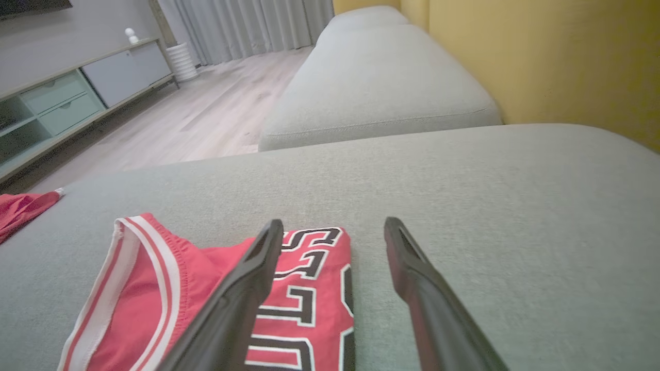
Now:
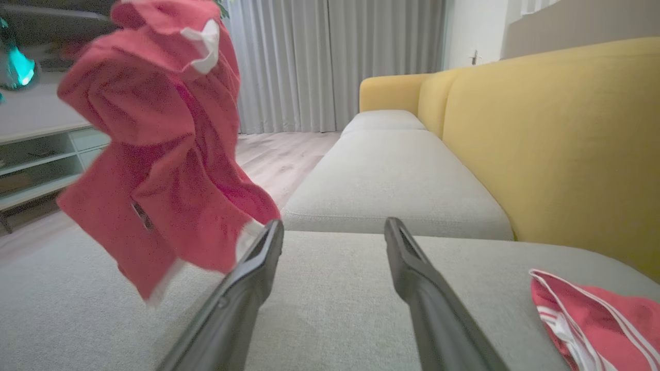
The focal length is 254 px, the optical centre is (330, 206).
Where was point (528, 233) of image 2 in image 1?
[517, 115]
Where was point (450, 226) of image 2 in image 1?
[436, 121]
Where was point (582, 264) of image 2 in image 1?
[571, 136]
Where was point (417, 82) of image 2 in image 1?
out of view
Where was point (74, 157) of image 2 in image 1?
[35, 122]
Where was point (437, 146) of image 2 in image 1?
[422, 39]
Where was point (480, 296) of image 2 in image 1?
[462, 177]
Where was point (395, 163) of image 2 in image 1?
[375, 64]
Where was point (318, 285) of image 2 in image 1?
[298, 192]
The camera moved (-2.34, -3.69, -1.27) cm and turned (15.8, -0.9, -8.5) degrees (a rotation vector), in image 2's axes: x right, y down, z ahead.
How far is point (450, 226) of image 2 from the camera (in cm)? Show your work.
Same point in image 1: (436, 121)
Lens distortion: small
Corrected for the turn = (436, 121) rotated by (-15.8, 0.9, 8.5) degrees = (442, 209)
Shift in y = 209 − 226 = -17 px
Pixels from centre = 209 − 206 = 3 px
Depth = (focal length × move down − pixels from centre × move ahead) / shift = (254 × (-3.69) − 3 × (-1.27)) / (-17) = (-937.26 − (-3.81)) / (-17) = -933.45 / (-17) = 54.9 cm
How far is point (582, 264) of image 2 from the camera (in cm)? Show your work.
Same point in image 1: (571, 136)
Lens distortion: too large to triangulate
Estimated depth ≈ 35.7 cm
